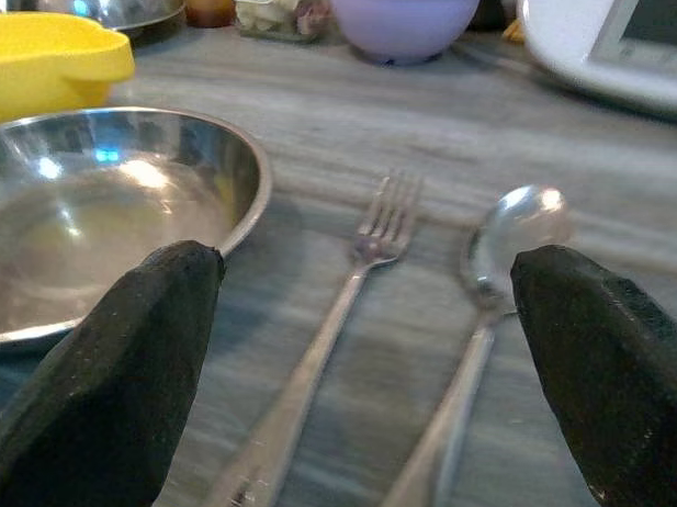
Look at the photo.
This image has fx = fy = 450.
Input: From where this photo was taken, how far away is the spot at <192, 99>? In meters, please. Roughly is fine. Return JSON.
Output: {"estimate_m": 0.31}
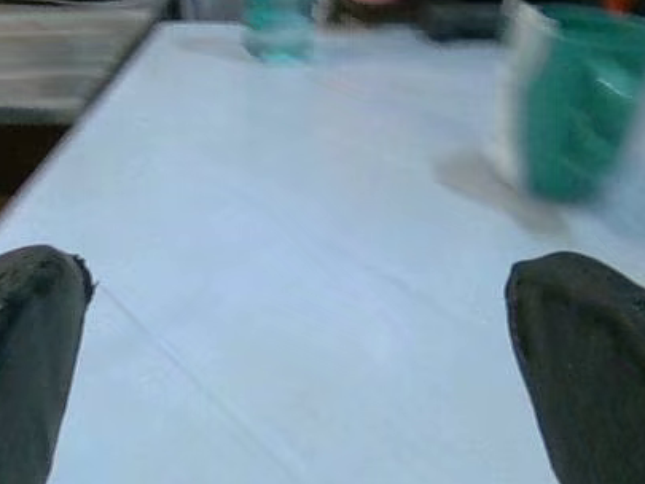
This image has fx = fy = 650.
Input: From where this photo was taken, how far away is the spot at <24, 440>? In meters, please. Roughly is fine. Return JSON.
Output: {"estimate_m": 0.07}
